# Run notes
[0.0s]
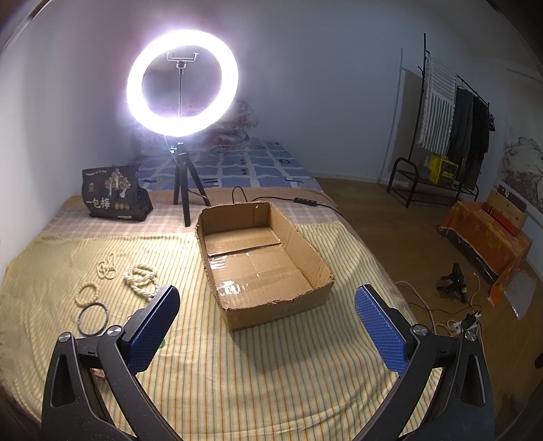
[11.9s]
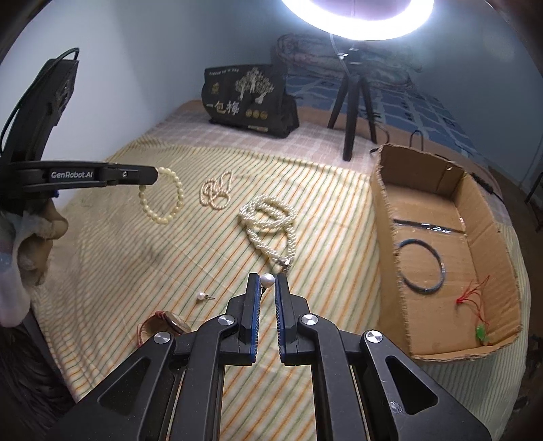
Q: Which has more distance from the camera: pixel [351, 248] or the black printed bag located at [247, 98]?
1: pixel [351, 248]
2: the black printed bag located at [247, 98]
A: 2
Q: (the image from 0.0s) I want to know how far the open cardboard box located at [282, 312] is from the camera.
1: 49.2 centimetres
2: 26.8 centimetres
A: 2
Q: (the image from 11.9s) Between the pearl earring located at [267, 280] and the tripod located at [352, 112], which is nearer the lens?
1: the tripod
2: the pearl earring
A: 2
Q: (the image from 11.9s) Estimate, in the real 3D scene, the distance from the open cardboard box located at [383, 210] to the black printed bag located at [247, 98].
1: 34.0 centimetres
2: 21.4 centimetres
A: 1
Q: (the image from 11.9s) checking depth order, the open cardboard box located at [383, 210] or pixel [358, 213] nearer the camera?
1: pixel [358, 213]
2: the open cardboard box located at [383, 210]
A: 2
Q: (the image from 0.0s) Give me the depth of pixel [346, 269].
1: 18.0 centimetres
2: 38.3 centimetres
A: 2
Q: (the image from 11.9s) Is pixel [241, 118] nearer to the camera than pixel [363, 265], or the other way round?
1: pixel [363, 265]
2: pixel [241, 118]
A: 1
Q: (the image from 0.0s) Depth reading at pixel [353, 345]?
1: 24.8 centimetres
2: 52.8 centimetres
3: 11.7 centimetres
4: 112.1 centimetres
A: 1
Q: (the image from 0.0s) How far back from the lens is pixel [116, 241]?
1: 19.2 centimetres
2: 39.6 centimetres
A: 2
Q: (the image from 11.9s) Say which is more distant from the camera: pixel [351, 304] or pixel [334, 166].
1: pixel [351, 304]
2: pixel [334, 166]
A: 2
